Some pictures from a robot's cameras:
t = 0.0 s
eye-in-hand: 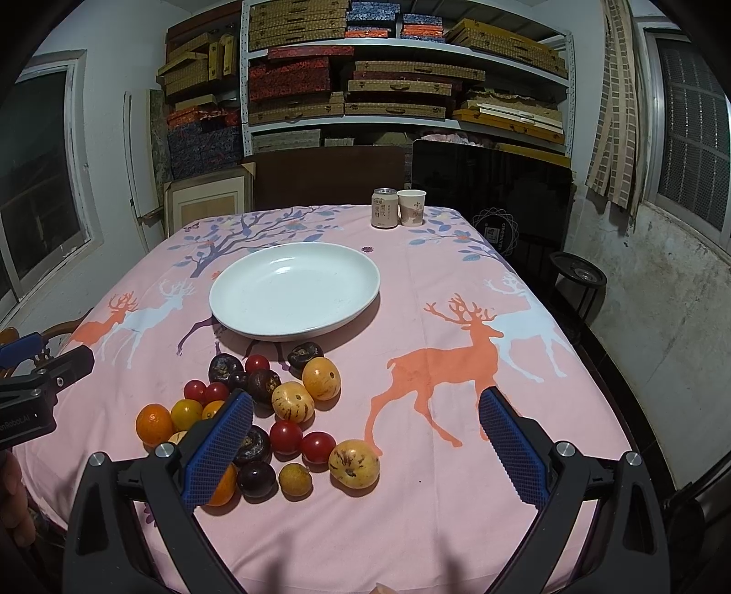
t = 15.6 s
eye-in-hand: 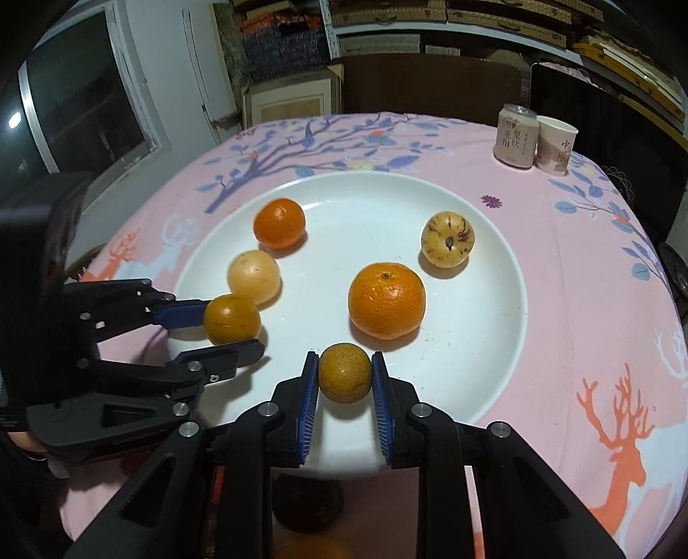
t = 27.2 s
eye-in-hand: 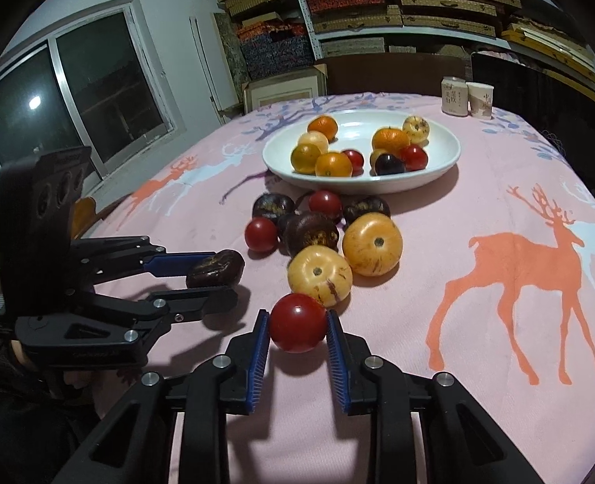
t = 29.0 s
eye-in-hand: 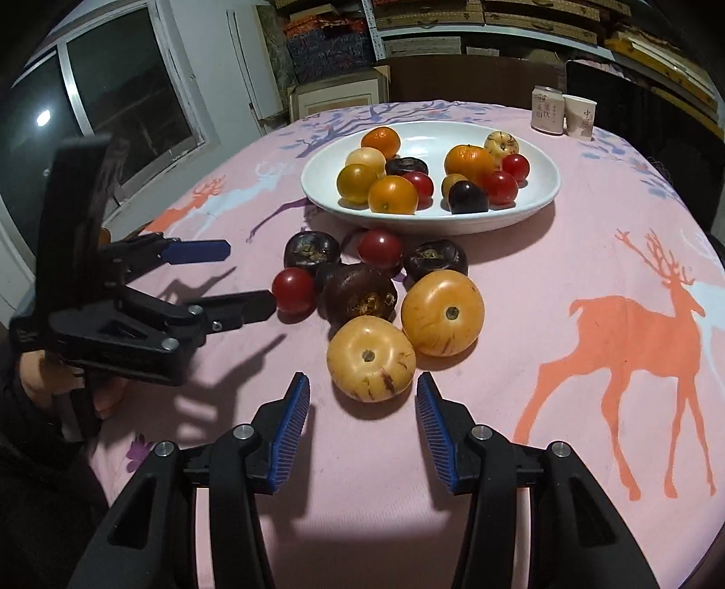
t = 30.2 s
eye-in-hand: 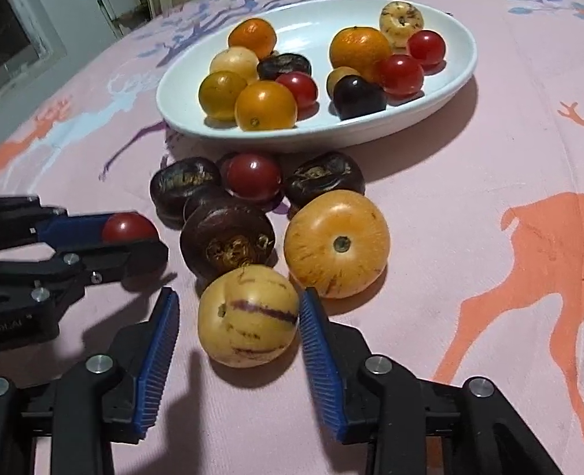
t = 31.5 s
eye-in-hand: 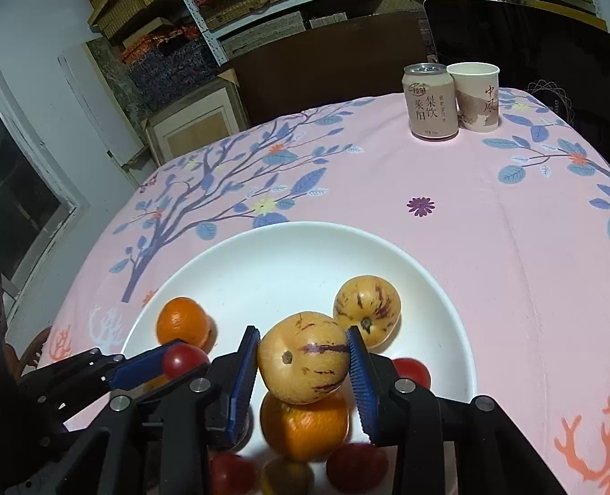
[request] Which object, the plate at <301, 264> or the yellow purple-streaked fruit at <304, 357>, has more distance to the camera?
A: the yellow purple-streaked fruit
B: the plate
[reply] B: the plate
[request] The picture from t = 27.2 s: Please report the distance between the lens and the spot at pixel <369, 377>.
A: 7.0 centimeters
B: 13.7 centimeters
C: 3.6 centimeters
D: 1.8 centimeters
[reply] A: 7.0 centimeters
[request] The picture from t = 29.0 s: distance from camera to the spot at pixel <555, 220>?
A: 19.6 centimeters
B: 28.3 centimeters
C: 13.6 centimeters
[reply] A: 19.6 centimeters
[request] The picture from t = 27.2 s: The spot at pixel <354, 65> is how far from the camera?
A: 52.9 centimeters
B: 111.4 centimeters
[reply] B: 111.4 centimeters
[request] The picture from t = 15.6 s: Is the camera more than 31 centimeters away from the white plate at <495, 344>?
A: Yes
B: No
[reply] B: No
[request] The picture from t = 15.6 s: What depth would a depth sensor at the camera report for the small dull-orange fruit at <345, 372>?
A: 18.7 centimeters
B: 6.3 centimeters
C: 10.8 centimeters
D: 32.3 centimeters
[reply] C: 10.8 centimeters
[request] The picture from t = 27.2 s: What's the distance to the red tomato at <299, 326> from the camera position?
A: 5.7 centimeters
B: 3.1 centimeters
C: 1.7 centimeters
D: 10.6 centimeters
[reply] D: 10.6 centimeters
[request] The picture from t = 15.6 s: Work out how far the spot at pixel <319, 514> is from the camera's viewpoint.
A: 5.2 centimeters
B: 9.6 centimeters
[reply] B: 9.6 centimeters
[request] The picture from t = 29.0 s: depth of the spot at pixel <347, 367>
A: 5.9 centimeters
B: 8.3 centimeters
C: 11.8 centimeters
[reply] C: 11.8 centimeters
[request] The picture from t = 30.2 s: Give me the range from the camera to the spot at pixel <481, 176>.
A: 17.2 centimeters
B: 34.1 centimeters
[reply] A: 17.2 centimeters
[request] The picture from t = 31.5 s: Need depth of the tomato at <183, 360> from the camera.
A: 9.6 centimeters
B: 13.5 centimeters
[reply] B: 13.5 centimeters
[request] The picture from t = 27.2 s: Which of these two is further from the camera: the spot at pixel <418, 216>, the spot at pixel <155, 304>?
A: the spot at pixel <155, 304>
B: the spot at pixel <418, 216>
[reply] B: the spot at pixel <418, 216>
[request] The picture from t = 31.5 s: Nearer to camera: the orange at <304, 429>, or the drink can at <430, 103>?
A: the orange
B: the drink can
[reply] A: the orange
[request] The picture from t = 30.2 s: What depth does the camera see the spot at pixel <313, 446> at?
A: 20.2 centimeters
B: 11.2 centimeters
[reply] B: 11.2 centimeters
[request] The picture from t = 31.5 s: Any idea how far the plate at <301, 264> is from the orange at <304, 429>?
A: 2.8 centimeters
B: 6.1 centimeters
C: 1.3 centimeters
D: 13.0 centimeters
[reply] D: 13.0 centimeters
